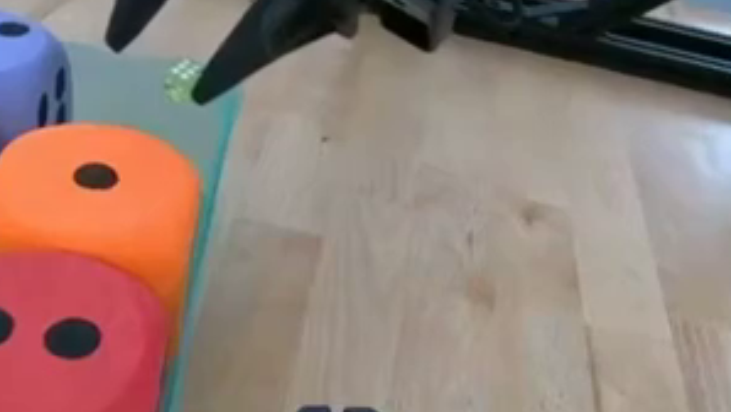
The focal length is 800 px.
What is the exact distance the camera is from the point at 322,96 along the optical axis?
0.53m

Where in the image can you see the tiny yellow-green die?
(185, 84)

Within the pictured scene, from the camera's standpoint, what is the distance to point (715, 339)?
42.8 centimetres

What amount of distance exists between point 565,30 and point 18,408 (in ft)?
1.78

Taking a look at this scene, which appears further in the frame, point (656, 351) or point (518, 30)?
point (518, 30)

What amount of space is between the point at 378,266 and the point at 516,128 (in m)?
0.19

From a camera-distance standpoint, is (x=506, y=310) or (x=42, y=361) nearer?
(x=42, y=361)

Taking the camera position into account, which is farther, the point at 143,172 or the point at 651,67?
the point at 651,67

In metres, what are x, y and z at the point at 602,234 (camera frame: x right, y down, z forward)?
(0.135, 0.018, 0.480)

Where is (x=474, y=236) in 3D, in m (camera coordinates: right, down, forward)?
(0.059, 0.018, 0.450)

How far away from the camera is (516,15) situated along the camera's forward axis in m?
0.65

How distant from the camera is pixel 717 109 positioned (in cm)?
64.2

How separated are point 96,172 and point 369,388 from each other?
148 mm

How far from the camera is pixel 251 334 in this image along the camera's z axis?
0.35m

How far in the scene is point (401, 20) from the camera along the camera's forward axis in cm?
36.3

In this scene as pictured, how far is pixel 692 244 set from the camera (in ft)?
1.62

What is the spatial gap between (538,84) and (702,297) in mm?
218

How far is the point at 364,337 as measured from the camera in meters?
0.37
